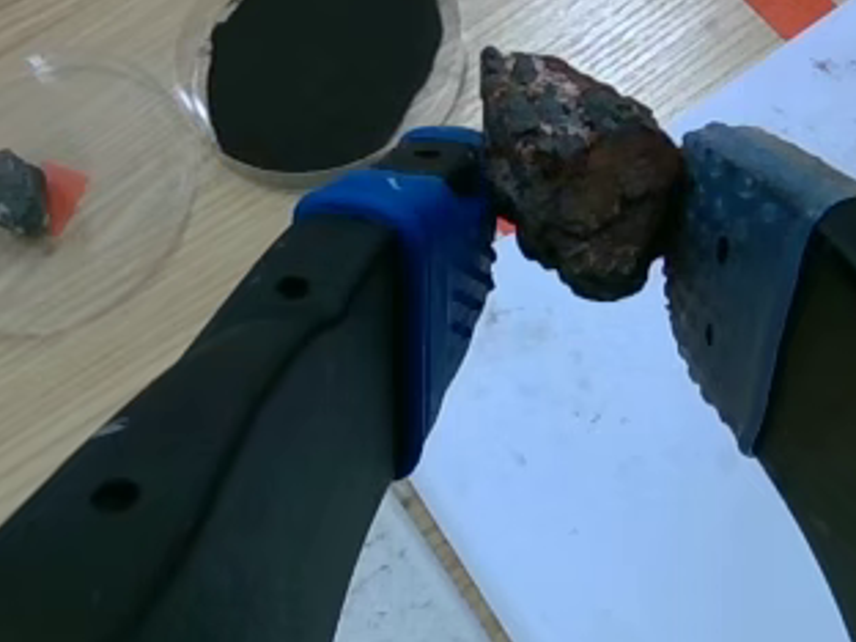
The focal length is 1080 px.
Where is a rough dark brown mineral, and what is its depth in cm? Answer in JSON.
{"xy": [580, 157], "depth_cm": 13.5}
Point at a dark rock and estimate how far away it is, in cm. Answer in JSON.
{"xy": [6, 190], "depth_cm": 31.1}
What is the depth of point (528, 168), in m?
0.136
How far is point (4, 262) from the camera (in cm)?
32.2
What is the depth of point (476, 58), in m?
0.330
